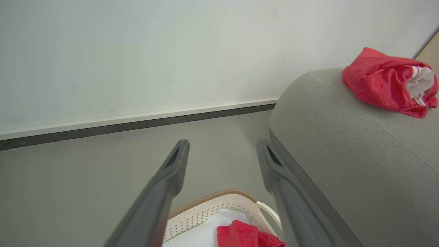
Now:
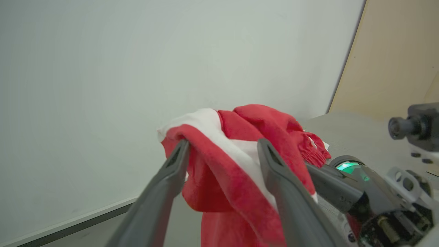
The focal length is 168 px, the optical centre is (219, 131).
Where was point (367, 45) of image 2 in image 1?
out of view
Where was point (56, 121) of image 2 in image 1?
out of view
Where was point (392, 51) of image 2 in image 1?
out of view
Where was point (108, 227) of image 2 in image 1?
[141, 132]
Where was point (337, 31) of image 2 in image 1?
out of view
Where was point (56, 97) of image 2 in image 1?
out of view
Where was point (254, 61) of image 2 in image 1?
out of view
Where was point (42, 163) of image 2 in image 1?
[74, 37]
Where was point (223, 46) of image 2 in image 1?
out of view
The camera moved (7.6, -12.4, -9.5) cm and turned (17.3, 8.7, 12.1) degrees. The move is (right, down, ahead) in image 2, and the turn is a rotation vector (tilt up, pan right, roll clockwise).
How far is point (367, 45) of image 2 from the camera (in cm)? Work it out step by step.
Same point in image 1: out of view, so can't triangulate
Depth by eye ≈ 117.4 cm
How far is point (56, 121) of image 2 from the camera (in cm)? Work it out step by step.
Same point in image 1: out of view, so can't triangulate
Depth by eye ≈ 45.7 cm
